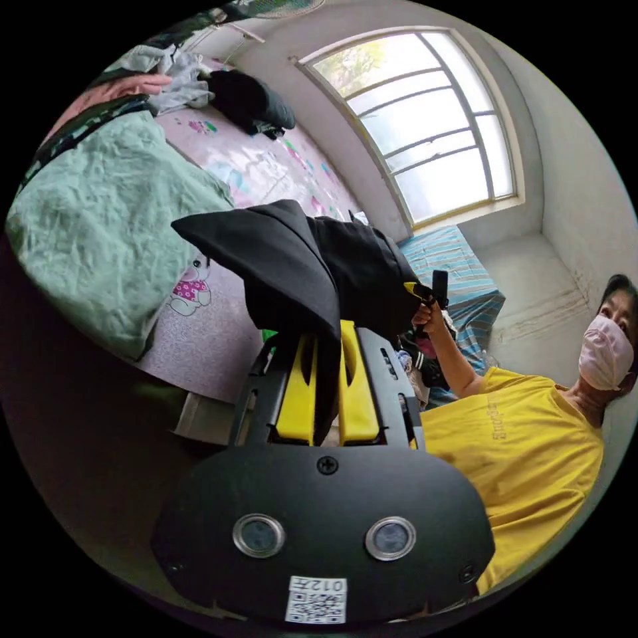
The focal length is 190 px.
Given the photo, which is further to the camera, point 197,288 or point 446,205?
point 446,205

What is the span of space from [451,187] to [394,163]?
1.007 metres

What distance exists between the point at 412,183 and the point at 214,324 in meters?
3.268

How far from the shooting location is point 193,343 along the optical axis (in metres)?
0.309

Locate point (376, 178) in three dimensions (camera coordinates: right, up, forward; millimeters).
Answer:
(786, 2043, 2079)

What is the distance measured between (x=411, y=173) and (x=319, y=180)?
192.4 cm

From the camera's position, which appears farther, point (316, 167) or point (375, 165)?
point (375, 165)

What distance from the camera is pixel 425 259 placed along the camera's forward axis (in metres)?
2.270

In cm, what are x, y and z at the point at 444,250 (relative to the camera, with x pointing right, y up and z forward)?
(173.1, 102.8, 215.7)

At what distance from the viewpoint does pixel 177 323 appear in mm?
291

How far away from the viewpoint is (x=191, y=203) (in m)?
0.271

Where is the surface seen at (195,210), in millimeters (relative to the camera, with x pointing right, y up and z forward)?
(-249, 228, 283)

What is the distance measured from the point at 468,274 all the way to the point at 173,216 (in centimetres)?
260.7

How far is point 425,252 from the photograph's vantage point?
2335 millimetres

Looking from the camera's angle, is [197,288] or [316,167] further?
[316,167]

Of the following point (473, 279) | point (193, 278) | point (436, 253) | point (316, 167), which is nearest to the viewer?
point (193, 278)

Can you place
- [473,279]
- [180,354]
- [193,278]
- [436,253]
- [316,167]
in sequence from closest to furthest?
[180,354], [193,278], [316,167], [473,279], [436,253]

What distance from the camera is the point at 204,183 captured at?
0.308 m

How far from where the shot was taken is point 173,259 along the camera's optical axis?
243mm

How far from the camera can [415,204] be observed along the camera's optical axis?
248.3cm

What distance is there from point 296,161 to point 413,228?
2.540 metres

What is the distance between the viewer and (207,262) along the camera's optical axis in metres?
0.371
